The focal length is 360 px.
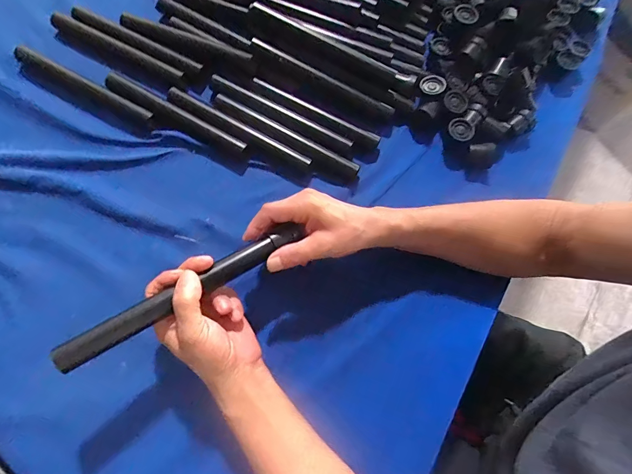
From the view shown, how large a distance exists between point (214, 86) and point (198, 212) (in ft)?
0.613

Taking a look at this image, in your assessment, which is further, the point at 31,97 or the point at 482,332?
the point at 31,97

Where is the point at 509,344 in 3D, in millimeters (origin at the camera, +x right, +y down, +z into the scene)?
(285, 159, 526)

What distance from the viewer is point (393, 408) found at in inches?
16.15

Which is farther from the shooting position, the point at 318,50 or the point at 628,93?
the point at 628,93

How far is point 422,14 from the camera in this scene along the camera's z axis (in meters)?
0.552

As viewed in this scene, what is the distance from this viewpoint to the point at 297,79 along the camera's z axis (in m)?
0.499

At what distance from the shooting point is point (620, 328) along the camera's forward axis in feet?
3.777

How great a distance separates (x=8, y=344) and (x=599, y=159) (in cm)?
165.2

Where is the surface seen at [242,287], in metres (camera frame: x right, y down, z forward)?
(-0.092, 0.063, 0.444)

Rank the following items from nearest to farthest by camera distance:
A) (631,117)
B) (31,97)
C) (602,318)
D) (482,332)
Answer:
(482,332) < (31,97) < (602,318) < (631,117)

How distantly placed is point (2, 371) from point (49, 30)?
1.541 feet

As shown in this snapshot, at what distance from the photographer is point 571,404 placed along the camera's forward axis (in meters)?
0.299

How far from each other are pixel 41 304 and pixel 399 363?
1.373 ft

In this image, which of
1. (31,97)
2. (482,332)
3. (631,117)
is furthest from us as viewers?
(631,117)

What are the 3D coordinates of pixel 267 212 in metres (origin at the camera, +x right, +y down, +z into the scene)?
(-0.051, -0.025, 0.371)

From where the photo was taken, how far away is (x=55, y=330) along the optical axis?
15.40 inches

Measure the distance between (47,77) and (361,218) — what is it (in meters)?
0.473

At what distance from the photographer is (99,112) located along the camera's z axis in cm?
48.2

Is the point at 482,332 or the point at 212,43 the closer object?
the point at 482,332

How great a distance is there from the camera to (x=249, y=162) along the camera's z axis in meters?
0.481

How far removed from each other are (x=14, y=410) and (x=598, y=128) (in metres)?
1.706

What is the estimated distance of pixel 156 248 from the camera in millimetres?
436
